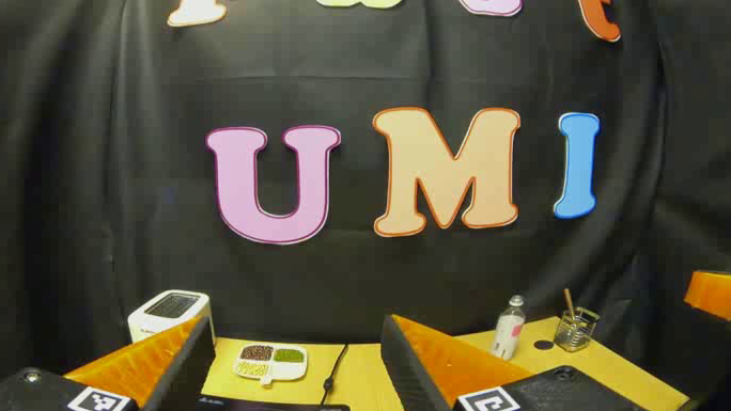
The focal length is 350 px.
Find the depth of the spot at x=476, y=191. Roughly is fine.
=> 75 centimeters
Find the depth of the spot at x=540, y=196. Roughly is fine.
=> 79 centimeters
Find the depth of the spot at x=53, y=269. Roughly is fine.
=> 54 centimeters
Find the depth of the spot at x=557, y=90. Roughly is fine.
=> 76 centimeters
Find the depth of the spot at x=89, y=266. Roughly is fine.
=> 66 centimeters
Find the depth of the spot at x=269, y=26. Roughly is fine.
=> 69 centimeters
